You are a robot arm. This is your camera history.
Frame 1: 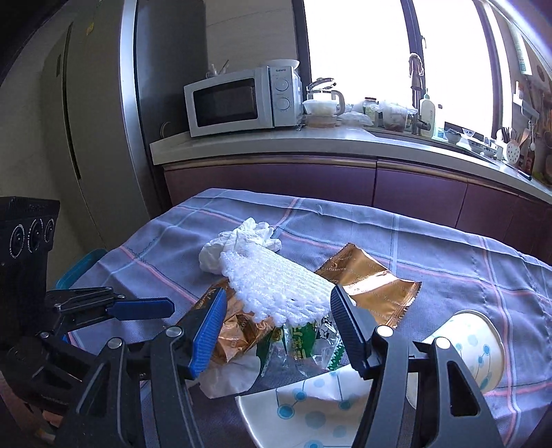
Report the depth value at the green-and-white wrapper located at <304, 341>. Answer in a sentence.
The camera's distance to the green-and-white wrapper located at <304, 341> comes out to 145 millimeters.
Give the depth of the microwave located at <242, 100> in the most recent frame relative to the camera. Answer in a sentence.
The distance from the camera to the microwave located at <242, 100> in the most recent frame is 665 millimeters.
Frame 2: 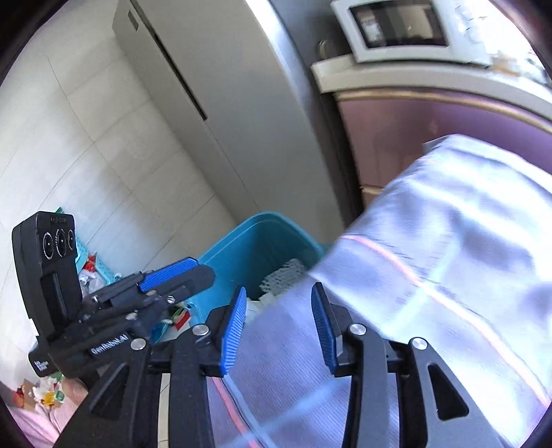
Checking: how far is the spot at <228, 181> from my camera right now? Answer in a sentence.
The camera is separated from the spot at <228, 181> by 1113 millimeters.
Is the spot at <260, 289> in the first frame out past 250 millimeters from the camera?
no
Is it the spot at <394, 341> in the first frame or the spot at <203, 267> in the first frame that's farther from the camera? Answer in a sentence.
Of the spot at <394, 341> in the first frame and the spot at <203, 267> in the first frame, the camera is farther from the spot at <203, 267> in the first frame.
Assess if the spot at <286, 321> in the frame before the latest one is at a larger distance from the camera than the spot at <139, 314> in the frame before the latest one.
no
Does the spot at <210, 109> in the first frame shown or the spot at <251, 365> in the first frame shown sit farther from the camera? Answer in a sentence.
When the spot at <210, 109> in the first frame shown and the spot at <251, 365> in the first frame shown are compared by camera distance, the farther is the spot at <210, 109> in the first frame shown.
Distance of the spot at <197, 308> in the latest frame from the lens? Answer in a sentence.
The z-distance from the camera to the spot at <197, 308> in the latest frame is 285 millimeters.
